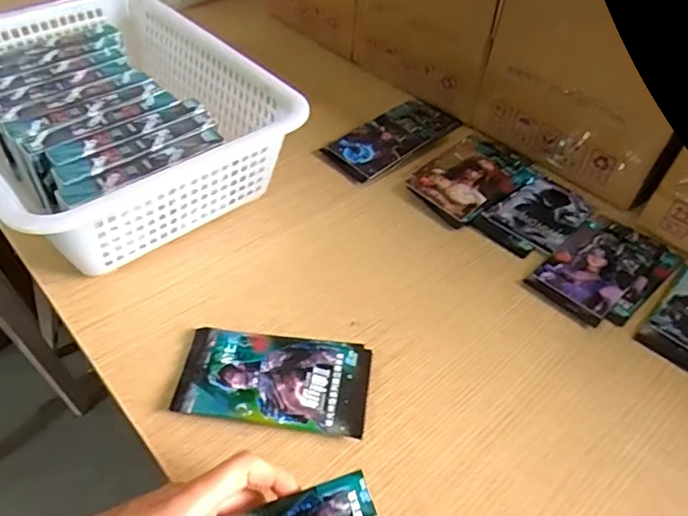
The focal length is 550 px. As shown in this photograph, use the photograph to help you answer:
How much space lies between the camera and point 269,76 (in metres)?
0.53

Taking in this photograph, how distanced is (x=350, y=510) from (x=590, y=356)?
0.25 metres

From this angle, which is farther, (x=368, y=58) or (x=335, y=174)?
(x=368, y=58)

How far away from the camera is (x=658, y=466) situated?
0.39m

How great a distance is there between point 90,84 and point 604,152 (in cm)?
52.0

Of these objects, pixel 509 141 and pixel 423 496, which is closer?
pixel 423 496

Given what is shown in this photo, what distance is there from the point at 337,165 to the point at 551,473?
0.37 metres

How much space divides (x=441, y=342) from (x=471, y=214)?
15.9 cm

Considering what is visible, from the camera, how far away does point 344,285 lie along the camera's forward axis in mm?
486

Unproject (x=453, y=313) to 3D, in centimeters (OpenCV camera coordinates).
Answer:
(9.5, 4.8, 47.3)

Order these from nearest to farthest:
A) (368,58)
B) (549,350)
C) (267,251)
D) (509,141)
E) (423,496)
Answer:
(423,496)
(549,350)
(267,251)
(509,141)
(368,58)

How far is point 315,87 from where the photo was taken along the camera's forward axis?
734mm

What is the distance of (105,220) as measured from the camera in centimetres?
42.0

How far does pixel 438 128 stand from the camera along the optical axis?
2.116ft

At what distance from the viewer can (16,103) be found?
1.682 ft

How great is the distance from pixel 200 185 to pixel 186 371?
158mm

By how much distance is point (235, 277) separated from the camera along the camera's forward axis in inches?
19.15

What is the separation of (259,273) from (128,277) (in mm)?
115

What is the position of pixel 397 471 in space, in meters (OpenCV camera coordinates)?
(0.037, 0.147, 0.377)

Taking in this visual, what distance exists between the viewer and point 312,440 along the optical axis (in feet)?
1.27

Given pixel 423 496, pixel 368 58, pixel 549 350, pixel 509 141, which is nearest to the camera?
pixel 423 496

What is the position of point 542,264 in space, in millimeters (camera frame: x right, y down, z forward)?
(185, 6, 511)

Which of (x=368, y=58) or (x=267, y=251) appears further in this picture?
(x=368, y=58)
